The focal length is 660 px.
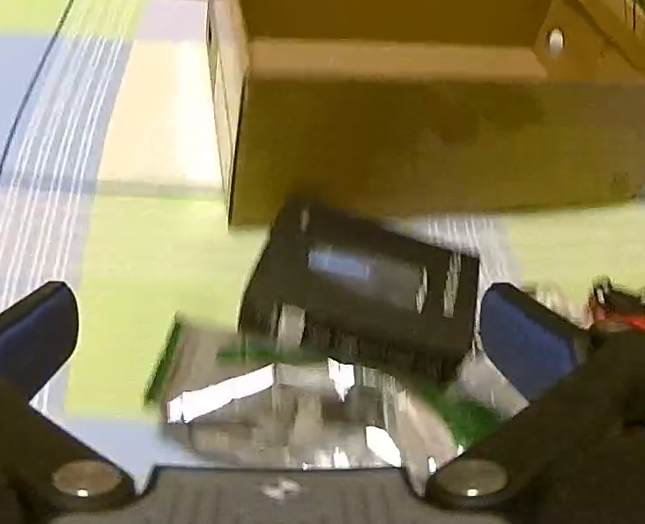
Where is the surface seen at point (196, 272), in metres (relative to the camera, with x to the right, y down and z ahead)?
(-0.078, 0.007, 0.405)

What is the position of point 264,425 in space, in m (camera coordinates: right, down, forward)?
(-0.027, 0.082, 0.320)

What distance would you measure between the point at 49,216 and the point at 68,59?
170mm

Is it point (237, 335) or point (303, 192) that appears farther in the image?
point (303, 192)

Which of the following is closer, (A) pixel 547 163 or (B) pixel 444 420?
(B) pixel 444 420

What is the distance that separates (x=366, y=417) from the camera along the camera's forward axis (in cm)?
32.5

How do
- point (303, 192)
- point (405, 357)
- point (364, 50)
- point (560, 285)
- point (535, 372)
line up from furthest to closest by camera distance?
point (364, 50), point (560, 285), point (303, 192), point (405, 357), point (535, 372)

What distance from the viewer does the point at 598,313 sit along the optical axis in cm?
40.9

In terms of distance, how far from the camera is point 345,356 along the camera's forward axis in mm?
365

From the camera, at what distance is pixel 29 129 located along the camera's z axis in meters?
0.447

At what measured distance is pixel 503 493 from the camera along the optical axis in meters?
0.064

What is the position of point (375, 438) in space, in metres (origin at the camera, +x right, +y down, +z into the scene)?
(0.027, 0.090, 0.324)

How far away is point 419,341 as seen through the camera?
35.0 cm

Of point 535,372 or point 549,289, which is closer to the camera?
point 535,372

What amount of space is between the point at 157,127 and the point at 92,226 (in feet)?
0.347

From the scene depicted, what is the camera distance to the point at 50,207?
0.412m

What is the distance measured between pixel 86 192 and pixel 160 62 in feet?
0.505

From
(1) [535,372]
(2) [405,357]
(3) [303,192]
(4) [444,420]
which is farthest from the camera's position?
(3) [303,192]

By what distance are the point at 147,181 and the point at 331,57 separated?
8.47 inches

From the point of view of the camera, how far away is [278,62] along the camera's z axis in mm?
541

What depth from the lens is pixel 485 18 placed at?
58.2cm

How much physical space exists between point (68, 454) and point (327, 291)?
0.294 m

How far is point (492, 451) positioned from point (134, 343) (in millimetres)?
320
